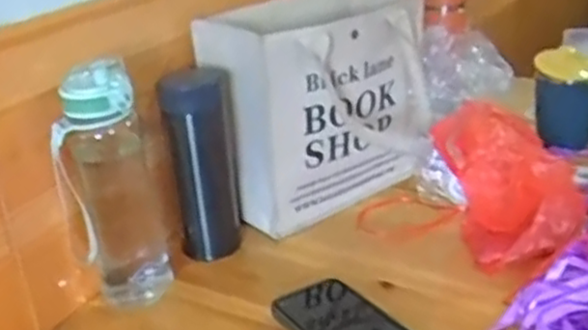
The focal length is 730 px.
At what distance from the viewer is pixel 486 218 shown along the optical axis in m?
0.746

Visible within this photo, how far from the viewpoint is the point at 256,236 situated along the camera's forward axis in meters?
0.797

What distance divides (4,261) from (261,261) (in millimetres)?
250

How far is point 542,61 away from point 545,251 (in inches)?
14.73

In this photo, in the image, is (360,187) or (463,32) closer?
(360,187)

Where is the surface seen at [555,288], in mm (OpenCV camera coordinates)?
(222, 105, 618)

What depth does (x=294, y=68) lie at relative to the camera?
0.739 meters

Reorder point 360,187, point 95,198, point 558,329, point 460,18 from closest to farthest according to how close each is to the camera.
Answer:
point 558,329 < point 95,198 < point 360,187 < point 460,18

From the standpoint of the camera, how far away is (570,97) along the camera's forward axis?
3.065ft

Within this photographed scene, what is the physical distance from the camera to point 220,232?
77.0 centimetres

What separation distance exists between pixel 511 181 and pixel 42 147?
1.483ft

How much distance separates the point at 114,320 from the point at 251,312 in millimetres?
138

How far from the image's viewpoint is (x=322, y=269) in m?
0.721

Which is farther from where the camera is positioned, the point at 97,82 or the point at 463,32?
the point at 463,32

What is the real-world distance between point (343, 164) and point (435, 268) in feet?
0.554

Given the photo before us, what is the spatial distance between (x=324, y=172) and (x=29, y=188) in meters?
0.312

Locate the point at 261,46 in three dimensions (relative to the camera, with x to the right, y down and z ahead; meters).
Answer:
(-0.032, -0.115, 0.711)

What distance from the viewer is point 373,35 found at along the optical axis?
2.531 ft

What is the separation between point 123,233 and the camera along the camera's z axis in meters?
0.703

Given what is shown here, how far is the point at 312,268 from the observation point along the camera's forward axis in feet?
2.385

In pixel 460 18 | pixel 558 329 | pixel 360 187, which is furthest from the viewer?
pixel 460 18

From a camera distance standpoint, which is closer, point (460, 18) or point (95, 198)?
point (95, 198)

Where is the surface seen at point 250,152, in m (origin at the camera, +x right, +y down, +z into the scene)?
(-0.047, -0.013, 0.788)
